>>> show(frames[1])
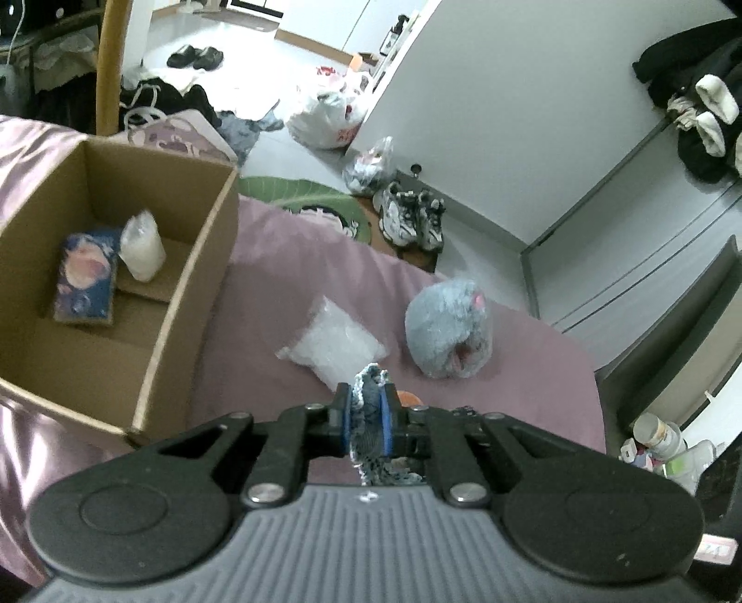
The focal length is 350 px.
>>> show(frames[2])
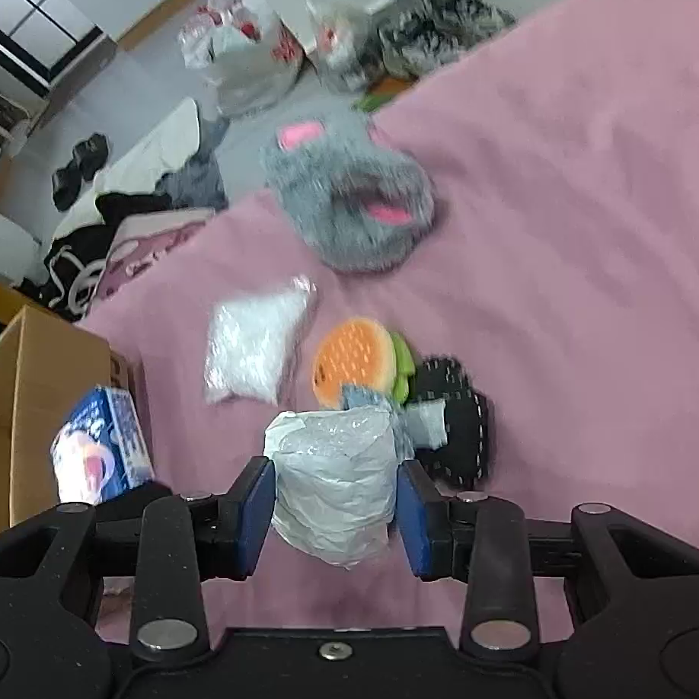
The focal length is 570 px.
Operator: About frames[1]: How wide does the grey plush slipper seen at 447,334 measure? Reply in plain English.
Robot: About 7.9 cm, judging by the image.
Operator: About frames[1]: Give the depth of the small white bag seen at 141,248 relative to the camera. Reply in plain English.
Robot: 21.1 cm, roughly.
